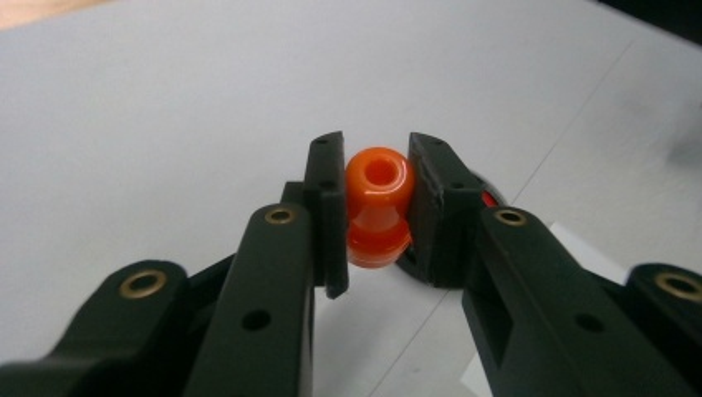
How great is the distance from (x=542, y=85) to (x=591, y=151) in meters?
0.07

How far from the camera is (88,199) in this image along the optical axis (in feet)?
0.53

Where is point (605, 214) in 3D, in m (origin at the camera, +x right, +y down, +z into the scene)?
(0.148, 0.009, 0.208)

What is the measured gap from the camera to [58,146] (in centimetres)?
17.4

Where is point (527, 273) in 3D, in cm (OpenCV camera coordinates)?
(3.0, 1.3, 6.1)

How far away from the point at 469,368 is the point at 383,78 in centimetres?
18.7

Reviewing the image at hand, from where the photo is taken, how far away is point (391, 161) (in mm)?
103

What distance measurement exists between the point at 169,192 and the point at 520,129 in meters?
0.22

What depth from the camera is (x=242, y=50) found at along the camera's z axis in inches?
9.54

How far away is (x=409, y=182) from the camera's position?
10.2cm

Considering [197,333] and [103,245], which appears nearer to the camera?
[197,333]

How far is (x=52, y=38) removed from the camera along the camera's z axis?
0.22 metres

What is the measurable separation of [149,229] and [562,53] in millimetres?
347

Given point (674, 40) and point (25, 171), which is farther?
point (674, 40)

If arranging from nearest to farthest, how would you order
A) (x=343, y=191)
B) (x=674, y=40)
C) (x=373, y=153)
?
(x=343, y=191), (x=373, y=153), (x=674, y=40)

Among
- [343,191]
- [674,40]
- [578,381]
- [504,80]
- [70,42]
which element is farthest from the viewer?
[674,40]

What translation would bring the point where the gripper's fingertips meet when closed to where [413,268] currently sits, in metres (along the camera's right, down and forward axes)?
(0.023, 0.036, 0.053)

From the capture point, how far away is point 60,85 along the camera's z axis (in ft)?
0.65

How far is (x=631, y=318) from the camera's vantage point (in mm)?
63

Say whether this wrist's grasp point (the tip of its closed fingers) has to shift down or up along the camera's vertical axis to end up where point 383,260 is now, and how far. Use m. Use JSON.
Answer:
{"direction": "down", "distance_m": 0.023}

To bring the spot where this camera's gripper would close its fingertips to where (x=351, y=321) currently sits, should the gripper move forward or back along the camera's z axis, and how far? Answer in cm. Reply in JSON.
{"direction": "forward", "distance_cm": 4.1}

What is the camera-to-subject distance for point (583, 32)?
34.8cm

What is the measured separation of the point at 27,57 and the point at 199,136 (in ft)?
0.38

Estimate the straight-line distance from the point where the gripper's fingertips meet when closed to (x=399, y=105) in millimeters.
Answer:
143

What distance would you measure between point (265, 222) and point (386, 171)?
0.142 ft

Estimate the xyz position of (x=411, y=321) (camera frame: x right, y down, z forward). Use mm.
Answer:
(26, 52, 153)
